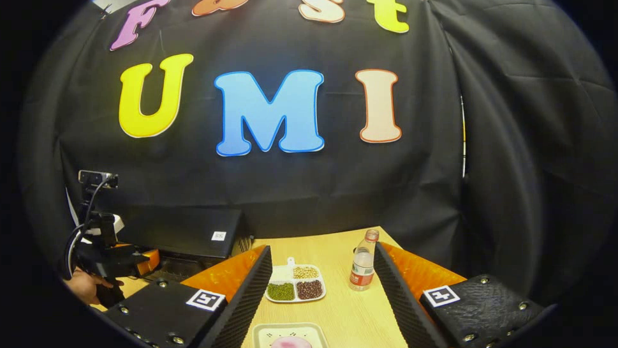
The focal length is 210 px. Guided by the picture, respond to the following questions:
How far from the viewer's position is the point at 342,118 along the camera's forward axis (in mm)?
651

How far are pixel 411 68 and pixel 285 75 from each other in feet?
1.638

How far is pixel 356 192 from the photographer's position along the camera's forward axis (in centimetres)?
73.7

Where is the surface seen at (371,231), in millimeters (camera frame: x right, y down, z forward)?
(132, 142, 409)

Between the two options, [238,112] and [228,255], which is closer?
[228,255]

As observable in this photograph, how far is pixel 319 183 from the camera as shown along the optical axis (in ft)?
2.311

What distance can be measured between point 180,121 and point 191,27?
0.387 m

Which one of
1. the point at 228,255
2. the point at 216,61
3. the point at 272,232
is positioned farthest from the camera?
the point at 272,232

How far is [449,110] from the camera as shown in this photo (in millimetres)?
664

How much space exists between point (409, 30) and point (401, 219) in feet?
3.072

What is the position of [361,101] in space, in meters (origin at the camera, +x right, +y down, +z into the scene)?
(0.181, -0.280, 0.644)

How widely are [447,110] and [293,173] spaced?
687 mm

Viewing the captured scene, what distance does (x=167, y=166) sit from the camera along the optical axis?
1.836 feet

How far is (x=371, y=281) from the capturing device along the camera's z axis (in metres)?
0.447

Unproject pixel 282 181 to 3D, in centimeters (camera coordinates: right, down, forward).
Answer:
(-8.9, 2.7, 67.8)

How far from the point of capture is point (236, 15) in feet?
1.516

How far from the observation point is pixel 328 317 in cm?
36.9

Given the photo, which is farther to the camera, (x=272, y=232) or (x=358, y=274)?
(x=272, y=232)

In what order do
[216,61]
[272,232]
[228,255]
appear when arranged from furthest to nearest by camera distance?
1. [272,232]
2. [216,61]
3. [228,255]

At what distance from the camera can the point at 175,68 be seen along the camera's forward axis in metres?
0.470

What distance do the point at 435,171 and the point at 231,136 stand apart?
0.786 metres

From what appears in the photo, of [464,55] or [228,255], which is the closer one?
[228,255]

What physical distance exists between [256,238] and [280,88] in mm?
607
